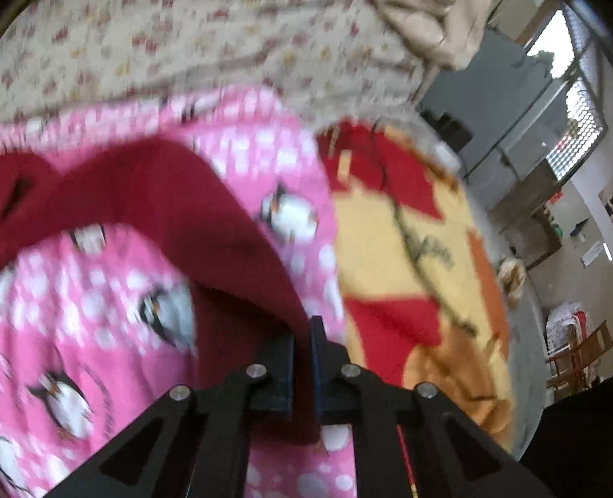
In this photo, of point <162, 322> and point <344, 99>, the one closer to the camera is point <162, 322>.
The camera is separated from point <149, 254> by 17 cm.
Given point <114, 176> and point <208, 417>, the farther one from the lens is point <114, 176>.
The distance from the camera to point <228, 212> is 14 cm.
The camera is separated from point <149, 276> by 16 cm.
